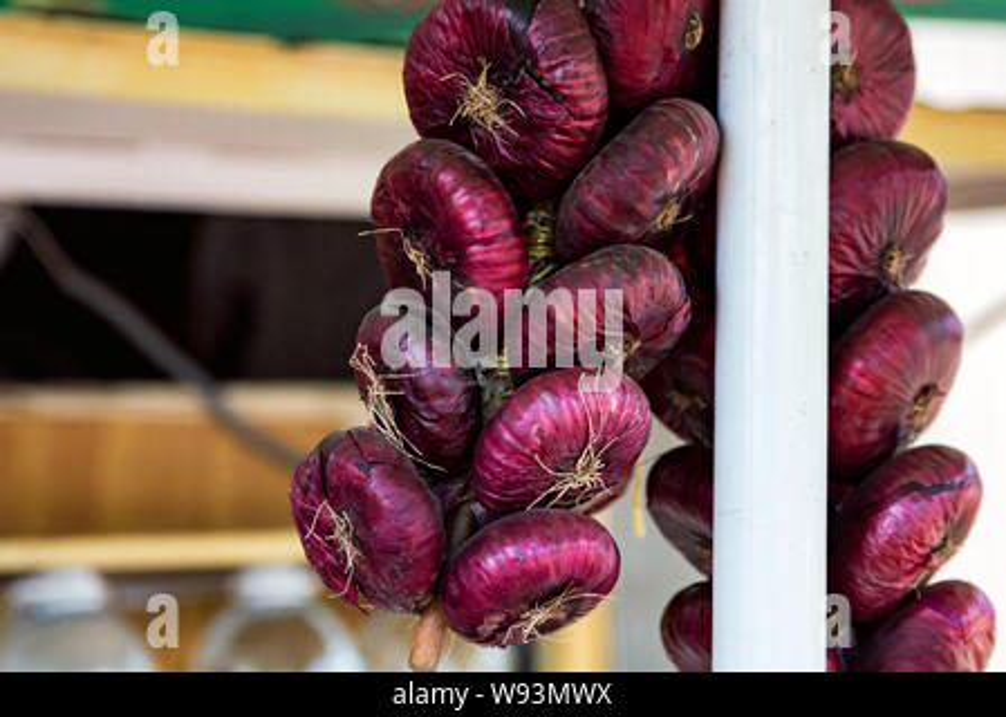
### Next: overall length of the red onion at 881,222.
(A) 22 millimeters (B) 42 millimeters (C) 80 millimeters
C

